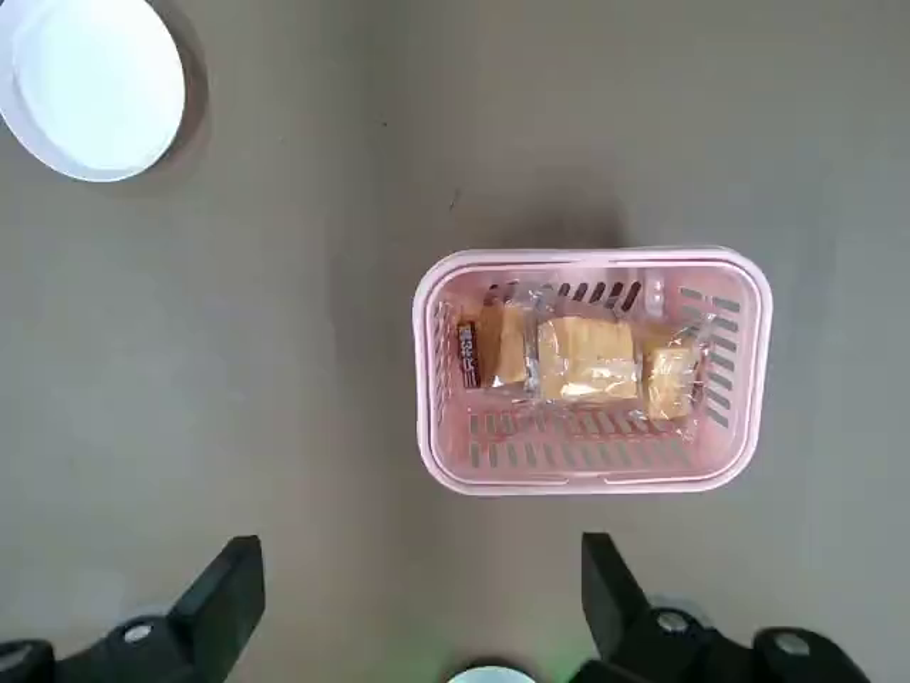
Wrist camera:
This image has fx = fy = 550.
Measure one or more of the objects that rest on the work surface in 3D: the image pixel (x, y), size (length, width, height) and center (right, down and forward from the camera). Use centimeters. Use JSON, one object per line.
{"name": "pink plastic basket", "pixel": [474, 444], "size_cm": [26.1, 19.6, 16.7], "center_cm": [10.4, 1.2, 49.3]}

